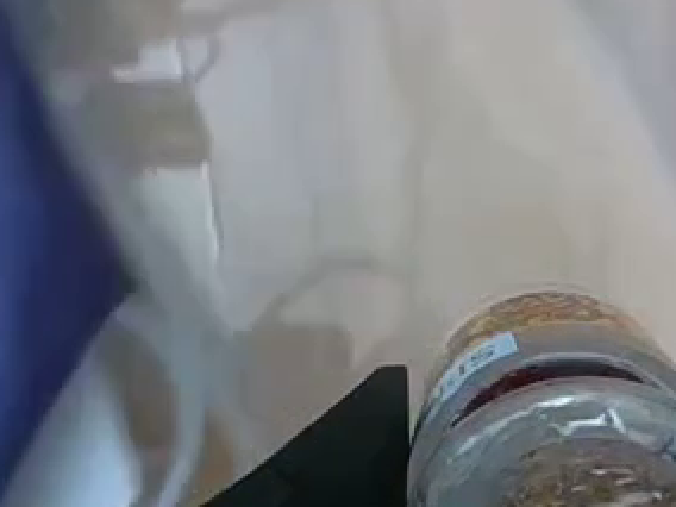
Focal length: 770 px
* **dist point column 134, row 189 to point column 465, row 141 (inches):** 3.0
* **point column 293, row 122 ↔ point column 593, row 355 distance (inches):** 4.5
* **distant one of point column 493, row 113, point column 593, row 355:** point column 493, row 113
* **point column 293, row 122 z distance from camera (inches):** 7.2
* **sensor-to-point column 465, row 141 distance (inches):** 7.4
* **point column 329, row 277 / point column 493, row 113 distance (inches):** 2.3
* **point column 329, row 277 camera range (inches):** 7.0
* **point column 241, row 163 depth (from camera) (inches):** 7.1
